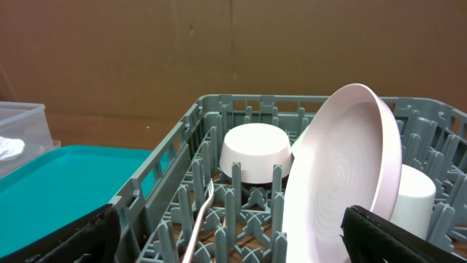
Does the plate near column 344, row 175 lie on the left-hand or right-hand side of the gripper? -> right
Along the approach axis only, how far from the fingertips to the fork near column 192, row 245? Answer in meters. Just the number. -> 0.108
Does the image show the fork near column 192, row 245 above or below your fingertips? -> below
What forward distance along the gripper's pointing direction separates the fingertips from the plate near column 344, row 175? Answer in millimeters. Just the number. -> 128
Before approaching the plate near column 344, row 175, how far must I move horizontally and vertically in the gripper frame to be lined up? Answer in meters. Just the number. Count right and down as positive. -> [0.114, 0.070]
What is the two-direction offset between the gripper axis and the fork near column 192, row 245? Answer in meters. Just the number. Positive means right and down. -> [-0.043, 0.147]
